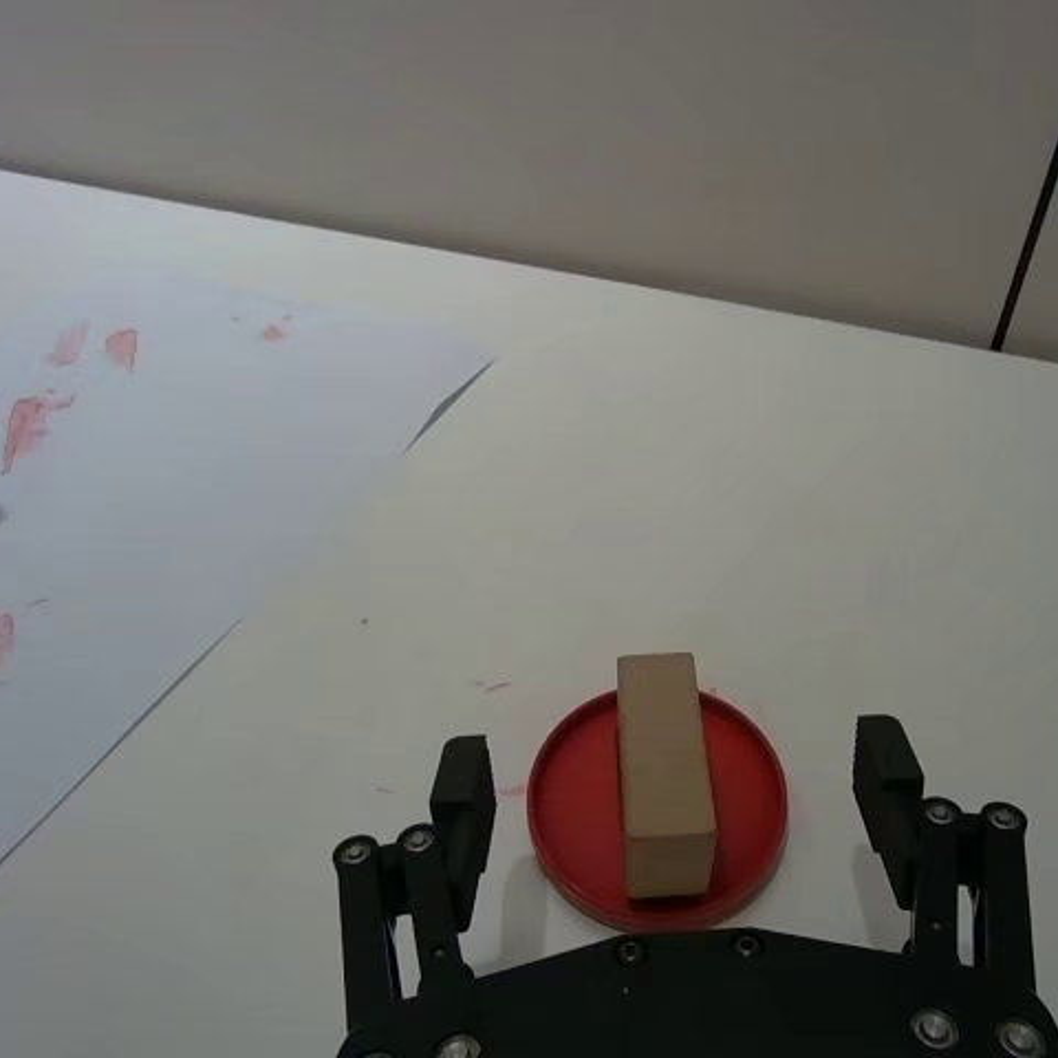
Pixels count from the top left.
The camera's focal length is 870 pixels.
Question: please estimate depth for the white tabletop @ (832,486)
A. 76.0 centimetres B. 31.4 centimetres C. 48.9 centimetres
Answer: B

Question: Quick question, how long is the small tan wooden block stamp?
A. 7.9 centimetres B. 5.6 centimetres C. 11.2 centimetres
Answer: B

Question: What's the depth to the small tan wooden block stamp?
A. 19.1 centimetres B. 29.1 centimetres
Answer: A

Question: width of the small tan wooden block stamp?
A. 5.4 centimetres B. 9.2 centimetres C. 3.2 centimetres D. 1.9 centimetres
Answer: D

Question: Depth estimate for the round red dish, please.
A. 65.2 centimetres B. 21.5 centimetres C. 37.4 centimetres
Answer: B

